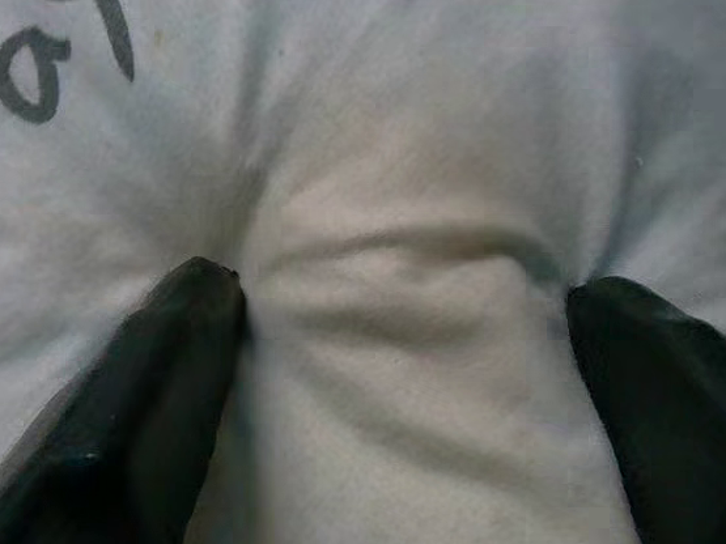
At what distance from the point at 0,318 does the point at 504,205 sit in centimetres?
8.6

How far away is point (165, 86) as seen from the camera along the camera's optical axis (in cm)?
9.0

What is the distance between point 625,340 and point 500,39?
53 millimetres

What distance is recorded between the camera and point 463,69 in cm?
8.9

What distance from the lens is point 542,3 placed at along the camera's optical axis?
91 millimetres

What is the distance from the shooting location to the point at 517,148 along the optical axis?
0.300 ft

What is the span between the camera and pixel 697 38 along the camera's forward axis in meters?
0.098

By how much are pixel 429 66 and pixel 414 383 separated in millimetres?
53

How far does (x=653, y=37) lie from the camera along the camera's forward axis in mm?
95

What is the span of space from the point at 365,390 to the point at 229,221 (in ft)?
0.125

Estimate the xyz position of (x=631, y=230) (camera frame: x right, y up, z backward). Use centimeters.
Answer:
(5.0, 0.8, -10.1)

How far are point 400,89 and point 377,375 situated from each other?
0.048m

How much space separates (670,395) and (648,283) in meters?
0.035

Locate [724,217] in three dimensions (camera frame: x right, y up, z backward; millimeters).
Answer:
(69, 10, -103)

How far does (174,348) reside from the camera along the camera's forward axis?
0.070m

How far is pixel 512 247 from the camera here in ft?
0.298

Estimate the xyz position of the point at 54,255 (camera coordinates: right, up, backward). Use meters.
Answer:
(-0.052, 0.003, -0.090)

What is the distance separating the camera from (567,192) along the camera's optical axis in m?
0.095
